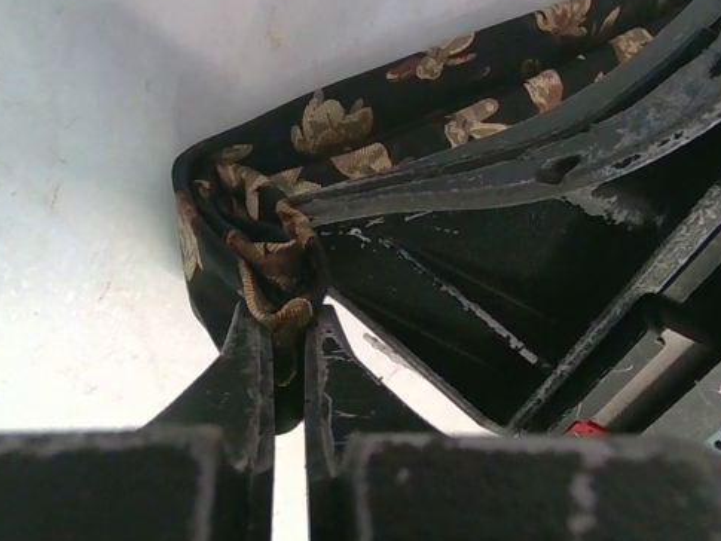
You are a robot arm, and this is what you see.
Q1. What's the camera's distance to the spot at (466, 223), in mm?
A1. Looks like 146 mm.

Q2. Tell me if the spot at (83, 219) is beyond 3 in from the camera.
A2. Yes.

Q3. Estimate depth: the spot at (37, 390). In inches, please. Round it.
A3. Somewhere near 7 in.

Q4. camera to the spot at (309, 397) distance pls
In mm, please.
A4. The camera is 91 mm from the spot at (309, 397).

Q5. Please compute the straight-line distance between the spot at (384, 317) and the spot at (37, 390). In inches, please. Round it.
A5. Straight line: 4 in.

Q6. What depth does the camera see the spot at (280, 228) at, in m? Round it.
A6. Around 0.15 m.

